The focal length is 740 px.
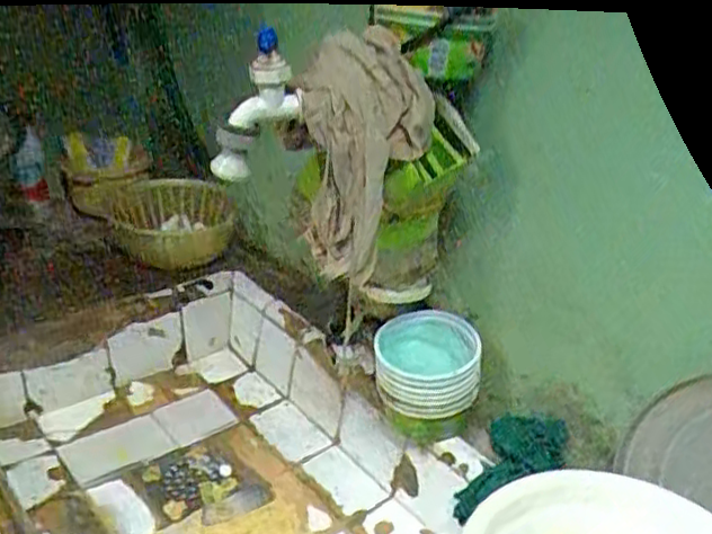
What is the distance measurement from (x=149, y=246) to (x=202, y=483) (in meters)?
0.319

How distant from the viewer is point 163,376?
3.304 ft

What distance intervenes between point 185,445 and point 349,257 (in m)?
0.398

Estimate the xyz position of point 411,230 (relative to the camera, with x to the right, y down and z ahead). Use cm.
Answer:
(5.2, -3.4, 69.2)

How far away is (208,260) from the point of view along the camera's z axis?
3.409 feet

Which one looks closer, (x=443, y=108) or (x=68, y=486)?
(x=443, y=108)

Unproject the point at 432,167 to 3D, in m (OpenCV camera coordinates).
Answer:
(0.067, -0.088, 0.654)

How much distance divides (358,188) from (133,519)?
0.465 metres

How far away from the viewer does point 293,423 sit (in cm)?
96.2

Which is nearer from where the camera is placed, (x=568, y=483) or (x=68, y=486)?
(x=568, y=483)

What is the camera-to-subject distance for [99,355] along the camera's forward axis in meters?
0.973

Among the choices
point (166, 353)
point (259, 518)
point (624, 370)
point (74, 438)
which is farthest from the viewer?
point (166, 353)

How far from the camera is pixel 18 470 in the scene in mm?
859

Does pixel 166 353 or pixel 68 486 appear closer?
pixel 68 486

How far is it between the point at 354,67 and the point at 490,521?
390 millimetres

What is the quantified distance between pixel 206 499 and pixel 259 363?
230 mm

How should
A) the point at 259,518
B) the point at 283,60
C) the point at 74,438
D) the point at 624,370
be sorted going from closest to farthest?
the point at 283,60
the point at 624,370
the point at 259,518
the point at 74,438

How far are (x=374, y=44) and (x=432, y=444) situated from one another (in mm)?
434

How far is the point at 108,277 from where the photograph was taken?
101.5 centimetres

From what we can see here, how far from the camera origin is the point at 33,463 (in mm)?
863

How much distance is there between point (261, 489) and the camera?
86.6 cm

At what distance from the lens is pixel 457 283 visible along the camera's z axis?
79.8 centimetres

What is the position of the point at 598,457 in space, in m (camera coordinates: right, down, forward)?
(0.240, 0.188, 0.730)
